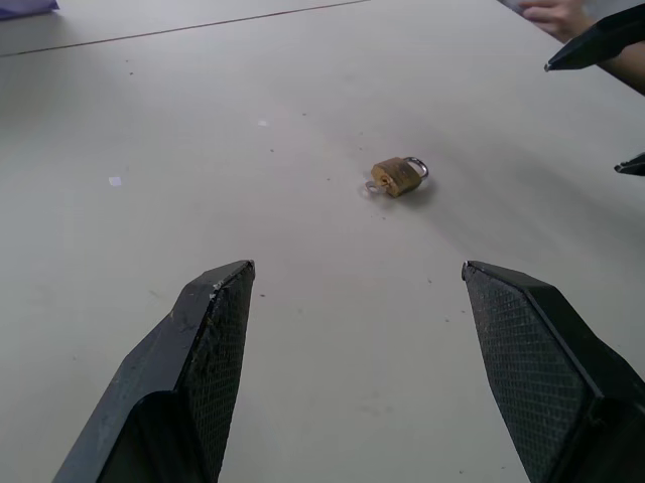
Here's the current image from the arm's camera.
Between point column 565, row 50 and point column 576, row 357, what's closest to the camera? Tell me briefly.
Should be point column 576, row 357.

How far from the camera would you say point column 529, row 318 is (millimeters)? A rough figure will do. Answer in a sentence.
I'd estimate 72 millimetres.

Judging from the image, how far is point column 565, row 50 from point column 503, row 381 (millimeters)? A rough figure will do. Answer in a sentence.
It's about 270 millimetres.

What's the z-distance of point column 607, row 31 from the camera (millimeters)? A rough figure will do. Answer in a sentence.
I'd estimate 240 millimetres.

